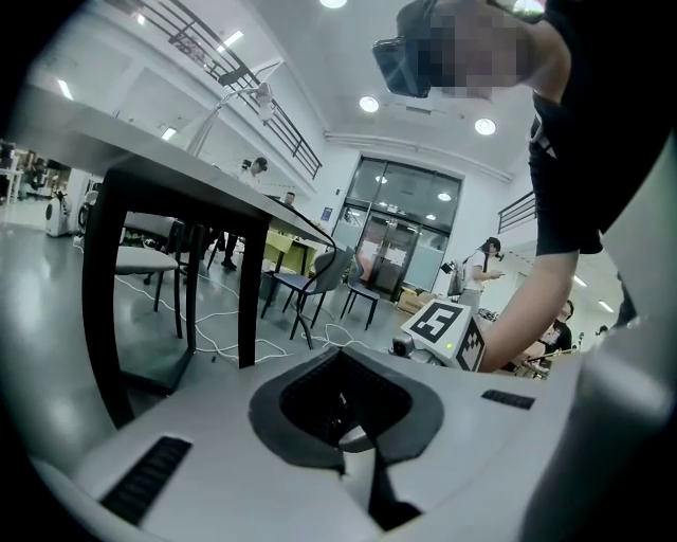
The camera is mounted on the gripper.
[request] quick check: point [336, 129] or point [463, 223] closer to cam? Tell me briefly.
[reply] Point [463, 223], by the look of it.
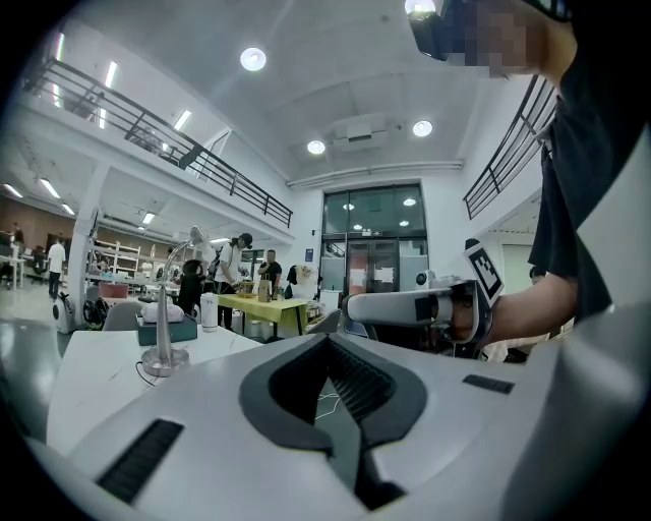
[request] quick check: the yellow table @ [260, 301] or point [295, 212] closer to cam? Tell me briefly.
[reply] The yellow table @ [260, 301], by the look of it.
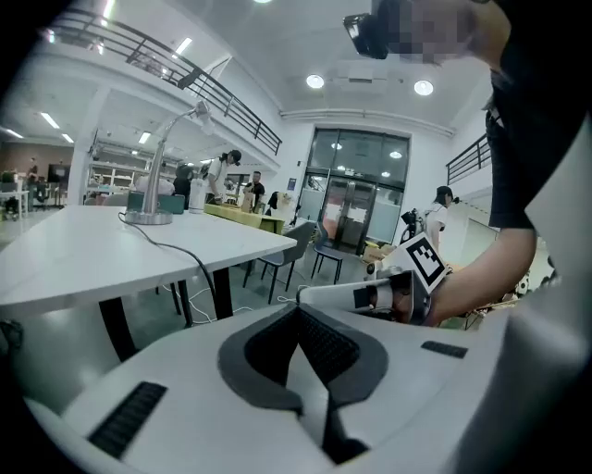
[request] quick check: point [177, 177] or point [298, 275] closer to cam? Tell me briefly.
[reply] Point [177, 177], by the look of it.
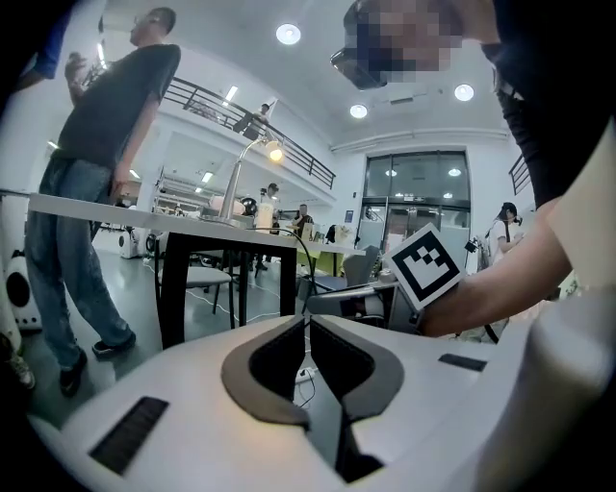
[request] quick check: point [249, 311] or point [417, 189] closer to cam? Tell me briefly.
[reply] Point [249, 311], by the look of it.
